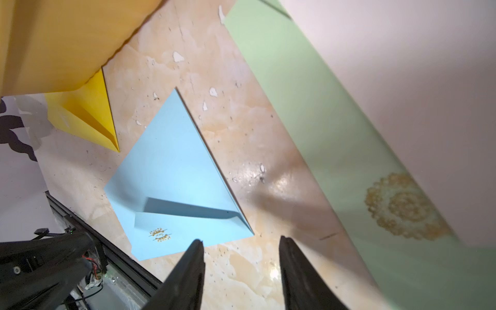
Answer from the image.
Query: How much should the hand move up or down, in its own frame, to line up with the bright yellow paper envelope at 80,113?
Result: Up: 3.0 centimeters.
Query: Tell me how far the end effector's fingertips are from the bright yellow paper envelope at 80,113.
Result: About 24.3 centimeters.
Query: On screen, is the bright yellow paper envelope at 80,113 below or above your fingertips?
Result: Above.
